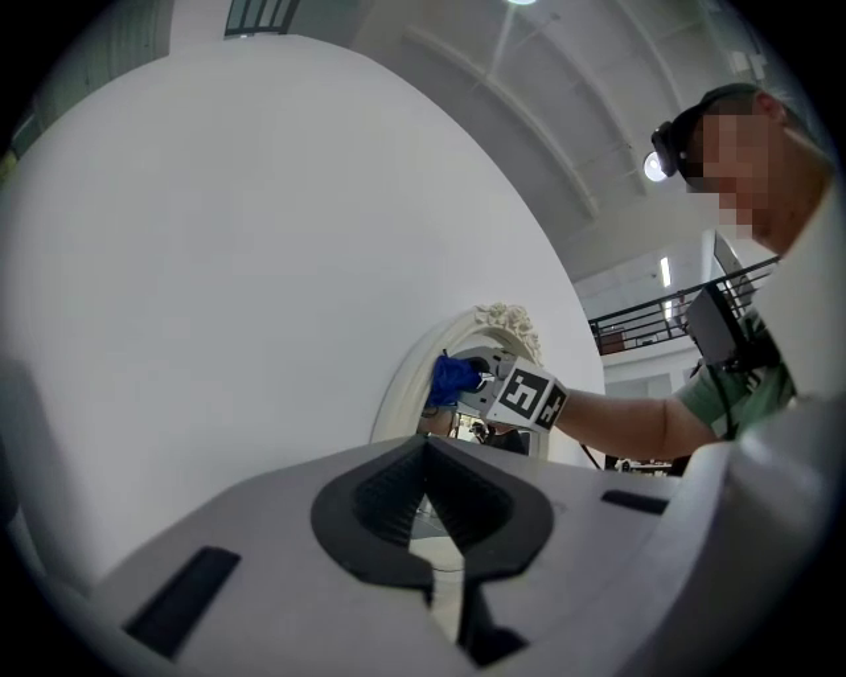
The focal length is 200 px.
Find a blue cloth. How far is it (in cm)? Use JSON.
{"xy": [454, 374], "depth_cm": 32.0}
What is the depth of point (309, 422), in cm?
24.2
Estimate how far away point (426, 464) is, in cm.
9.9
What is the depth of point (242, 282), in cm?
22.2
